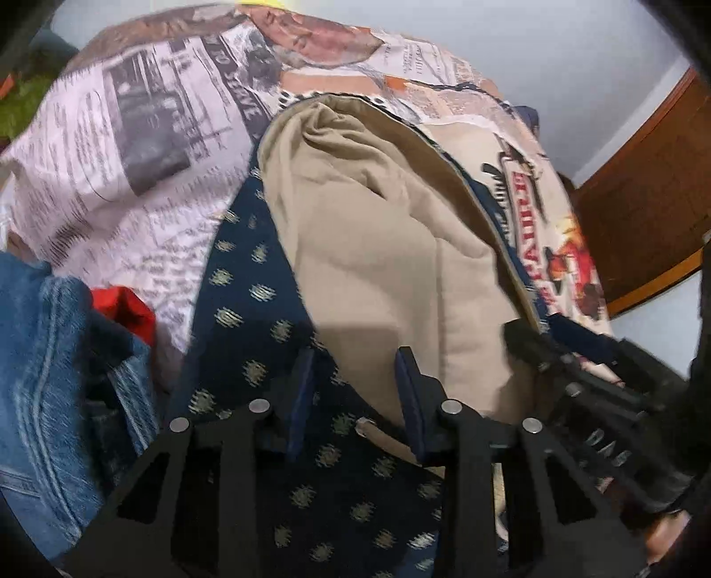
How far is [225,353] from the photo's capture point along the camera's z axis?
0.100 metres

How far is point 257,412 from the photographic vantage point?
2.78 inches

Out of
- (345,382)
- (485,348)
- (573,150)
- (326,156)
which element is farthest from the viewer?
(573,150)

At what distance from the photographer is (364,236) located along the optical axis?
0.463 feet

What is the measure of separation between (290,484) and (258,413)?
0.042m

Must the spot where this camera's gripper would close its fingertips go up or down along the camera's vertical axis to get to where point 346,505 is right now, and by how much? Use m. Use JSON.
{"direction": "down", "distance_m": 0.054}

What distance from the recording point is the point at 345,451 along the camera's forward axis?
0.097 m

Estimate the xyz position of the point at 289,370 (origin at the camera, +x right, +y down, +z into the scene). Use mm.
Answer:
(-28, 35, 108)

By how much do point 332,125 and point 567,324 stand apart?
221mm

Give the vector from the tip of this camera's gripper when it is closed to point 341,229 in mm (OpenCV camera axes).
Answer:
(-8, -66, 15)

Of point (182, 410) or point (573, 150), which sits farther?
point (573, 150)

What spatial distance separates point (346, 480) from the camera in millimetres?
91

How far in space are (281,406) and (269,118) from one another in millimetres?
234

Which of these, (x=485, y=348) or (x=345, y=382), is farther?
(x=485, y=348)

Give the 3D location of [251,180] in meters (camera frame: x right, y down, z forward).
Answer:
(-0.066, -0.066, 0.151)

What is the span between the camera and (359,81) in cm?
24.0

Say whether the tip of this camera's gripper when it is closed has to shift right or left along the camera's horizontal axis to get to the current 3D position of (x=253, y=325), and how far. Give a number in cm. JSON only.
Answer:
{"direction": "left", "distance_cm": 4.5}

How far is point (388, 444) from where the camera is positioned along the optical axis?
0.100m

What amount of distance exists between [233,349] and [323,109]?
18.2cm

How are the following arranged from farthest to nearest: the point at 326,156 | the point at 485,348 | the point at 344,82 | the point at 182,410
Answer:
1. the point at 344,82
2. the point at 326,156
3. the point at 485,348
4. the point at 182,410

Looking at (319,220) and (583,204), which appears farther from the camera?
(583,204)

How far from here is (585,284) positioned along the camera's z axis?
0.267 metres

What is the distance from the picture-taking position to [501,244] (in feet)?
0.478

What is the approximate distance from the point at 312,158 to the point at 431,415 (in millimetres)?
170

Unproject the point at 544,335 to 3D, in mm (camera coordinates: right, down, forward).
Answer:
(102, 26, 121)

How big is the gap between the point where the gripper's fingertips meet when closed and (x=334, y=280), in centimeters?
3.9

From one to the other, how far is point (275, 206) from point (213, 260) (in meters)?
0.047
